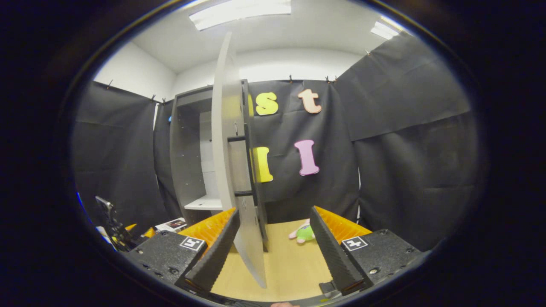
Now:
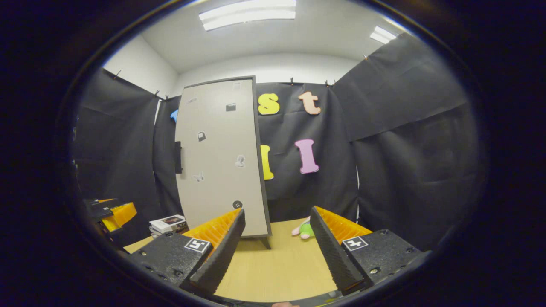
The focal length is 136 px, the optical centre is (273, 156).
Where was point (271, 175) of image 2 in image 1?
[270, 178]
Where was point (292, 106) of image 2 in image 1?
[291, 105]
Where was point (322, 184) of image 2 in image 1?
[322, 185]
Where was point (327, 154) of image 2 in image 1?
[328, 154]
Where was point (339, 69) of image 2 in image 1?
[340, 64]
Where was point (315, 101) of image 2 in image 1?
[315, 99]
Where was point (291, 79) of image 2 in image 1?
[290, 76]
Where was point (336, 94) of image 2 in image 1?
[337, 91]
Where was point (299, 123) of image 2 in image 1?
[298, 122]
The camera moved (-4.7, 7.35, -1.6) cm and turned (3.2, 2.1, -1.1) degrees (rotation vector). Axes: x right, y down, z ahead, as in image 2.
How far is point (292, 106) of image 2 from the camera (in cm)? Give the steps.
Same point in image 1: (291, 105)
Lens distortion: too large to triangulate
Depth ≈ 116.2 cm
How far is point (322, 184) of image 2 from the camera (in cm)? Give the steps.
Same point in image 1: (322, 185)
Lens distortion: too large to triangulate
Depth ≈ 106.3 cm
